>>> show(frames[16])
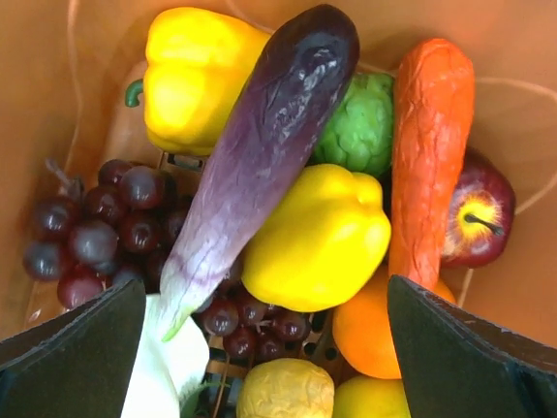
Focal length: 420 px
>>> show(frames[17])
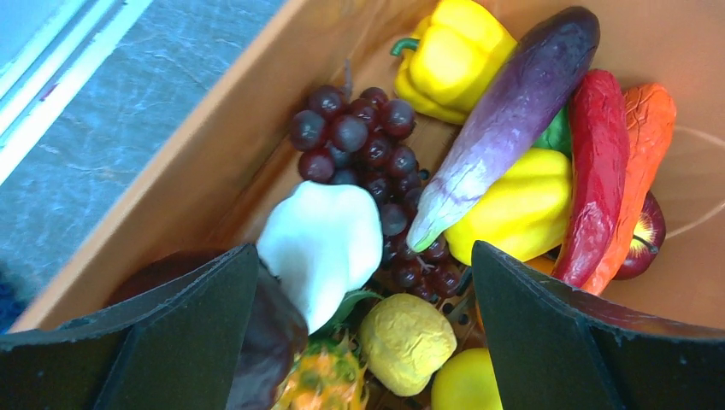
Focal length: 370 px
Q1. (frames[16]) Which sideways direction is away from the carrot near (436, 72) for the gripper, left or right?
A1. left

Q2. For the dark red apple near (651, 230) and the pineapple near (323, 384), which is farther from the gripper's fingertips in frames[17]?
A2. the dark red apple

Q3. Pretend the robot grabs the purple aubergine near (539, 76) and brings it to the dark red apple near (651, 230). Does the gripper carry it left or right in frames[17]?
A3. right

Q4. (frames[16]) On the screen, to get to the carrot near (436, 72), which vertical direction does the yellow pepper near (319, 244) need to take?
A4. up

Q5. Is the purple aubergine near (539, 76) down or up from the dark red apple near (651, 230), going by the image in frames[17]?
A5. up

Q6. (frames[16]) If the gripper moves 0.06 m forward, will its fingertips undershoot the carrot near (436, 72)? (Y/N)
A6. Y

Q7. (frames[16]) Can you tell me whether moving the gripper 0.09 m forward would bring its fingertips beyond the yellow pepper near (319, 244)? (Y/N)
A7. Y

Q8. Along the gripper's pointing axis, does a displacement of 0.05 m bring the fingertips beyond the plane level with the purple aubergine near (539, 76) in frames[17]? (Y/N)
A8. N

